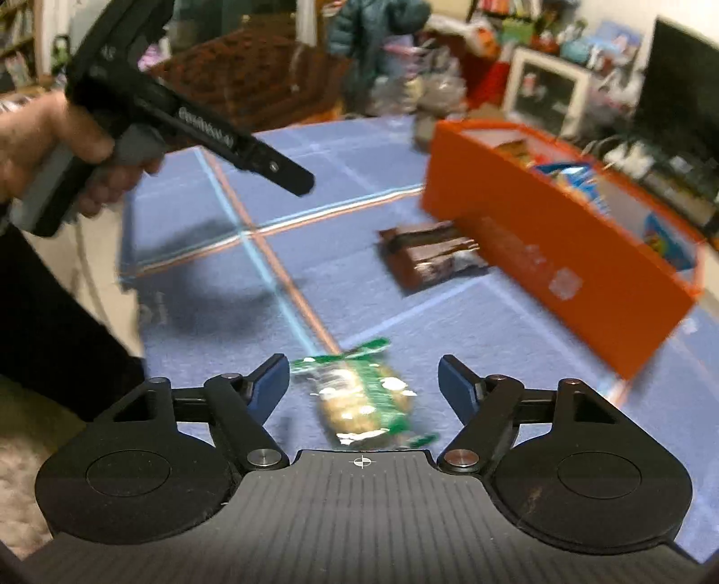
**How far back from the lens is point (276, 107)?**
1318 mm

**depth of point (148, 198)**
371 mm

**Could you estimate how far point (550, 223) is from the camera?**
248 mm

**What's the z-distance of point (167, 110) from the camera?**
135 mm

